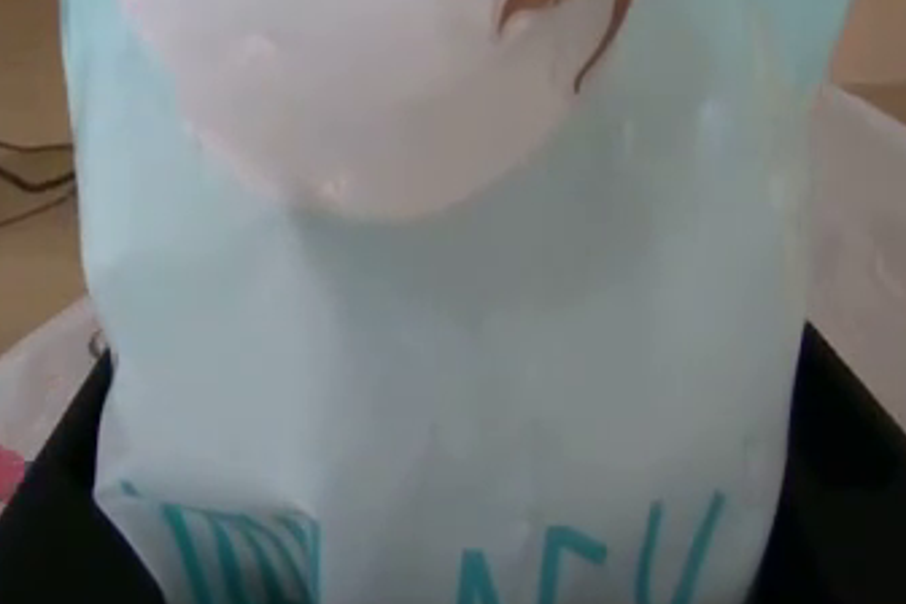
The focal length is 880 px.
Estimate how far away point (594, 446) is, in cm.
6.7
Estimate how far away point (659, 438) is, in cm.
6.8
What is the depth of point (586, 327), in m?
0.065
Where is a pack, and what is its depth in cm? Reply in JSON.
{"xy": [419, 311], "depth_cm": 6.3}
